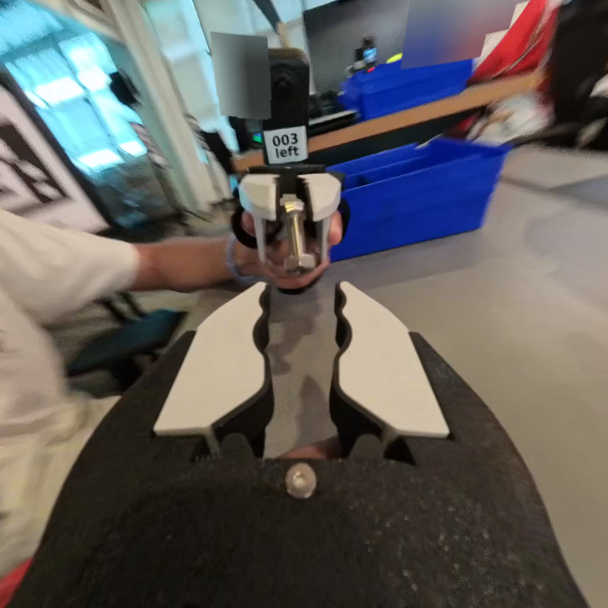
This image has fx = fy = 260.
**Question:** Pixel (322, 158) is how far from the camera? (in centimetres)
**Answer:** ~68.4 cm.

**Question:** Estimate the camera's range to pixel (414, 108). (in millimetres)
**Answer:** ~605 mm.

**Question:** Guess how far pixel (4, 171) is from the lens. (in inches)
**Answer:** ~18.4 in.

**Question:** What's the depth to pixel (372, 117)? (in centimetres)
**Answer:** ~68.8 cm.

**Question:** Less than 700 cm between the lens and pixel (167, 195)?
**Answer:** Yes.

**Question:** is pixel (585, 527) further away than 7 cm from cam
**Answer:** Yes.

